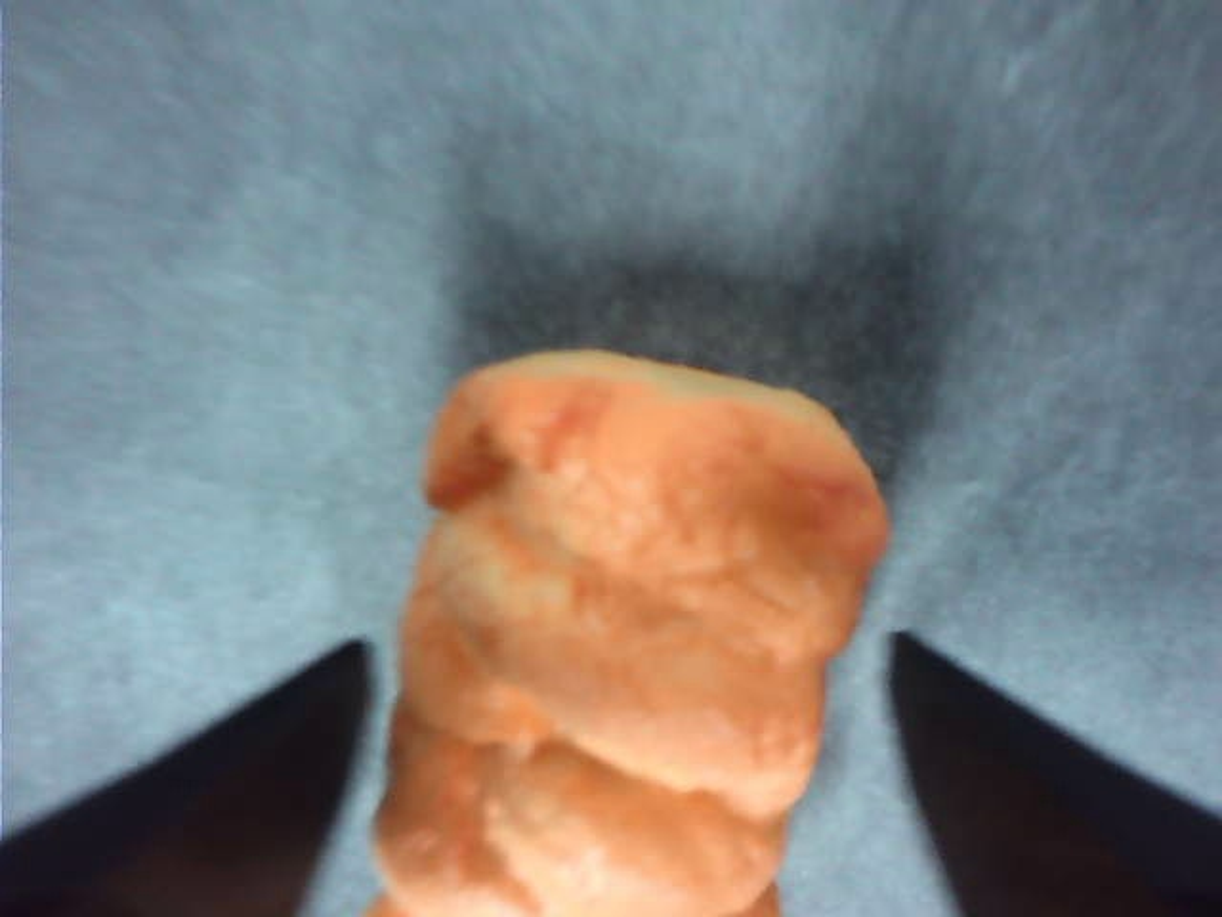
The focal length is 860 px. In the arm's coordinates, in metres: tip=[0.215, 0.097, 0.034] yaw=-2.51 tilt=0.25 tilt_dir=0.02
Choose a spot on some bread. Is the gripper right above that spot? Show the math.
Bread: at (631, 652)
Where the gripper would land: (633, 662)
Error right in the picture ~ 0.006 m
Error up in the picture ~ 0.018 m
Picture right, in the arm's axes = (cos(yaw), sin(yaw)) = (cos(-2.51), sin(-2.51)) = (-0.807, -0.590)
Picture up, in the arm's axes = (-sin(yaw), cos(yaw)) = (0.590, -0.807)
Move = error right * picture right + error up * picture up = 0.006 * (-0.807, -0.590) + 0.018 * (0.590, -0.807) = (0.006, -0.018) m
New position = tip + move = (0.215, 0.097) + (0.006, -0.018) = (0.221, 0.079) m
Distance to move = sqrt(0.006**2 + (-0.018)**2) = 0.019 m
Lined up (within 0.02 m)? 0.019 < 0.02, so yes
